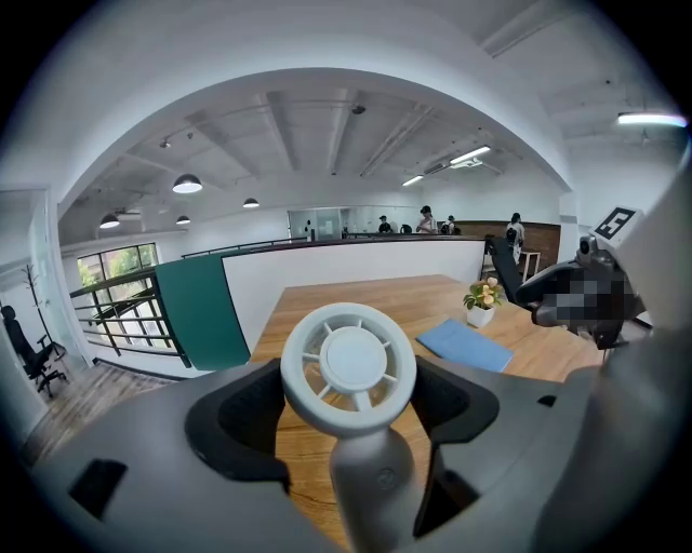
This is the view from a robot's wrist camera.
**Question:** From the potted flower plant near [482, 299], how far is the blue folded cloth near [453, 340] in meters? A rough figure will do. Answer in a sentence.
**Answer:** The distance is about 0.16 metres.

